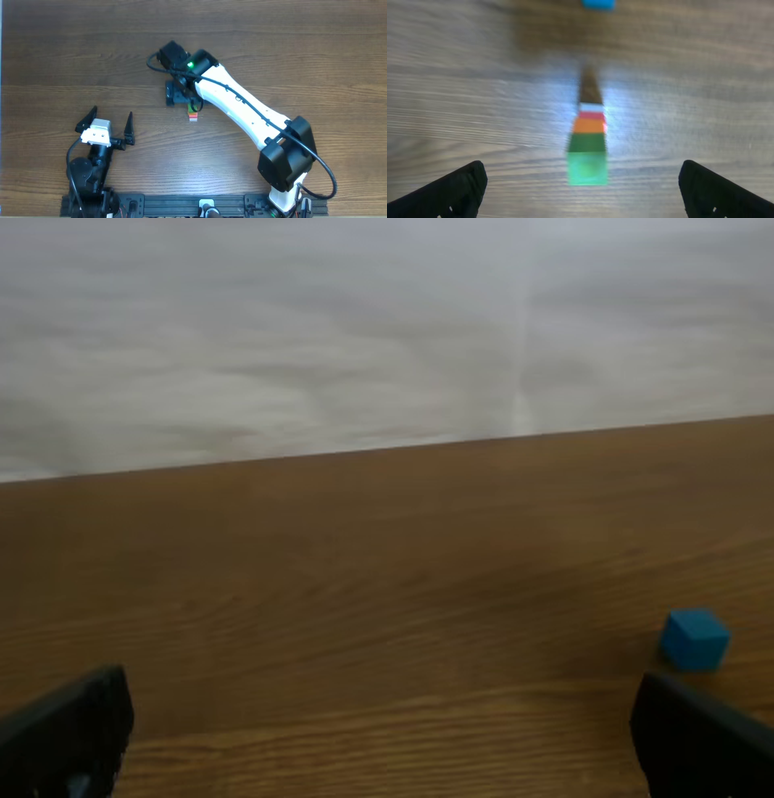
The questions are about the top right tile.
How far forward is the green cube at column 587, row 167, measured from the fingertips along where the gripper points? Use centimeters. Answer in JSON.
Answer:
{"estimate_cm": 2.0}
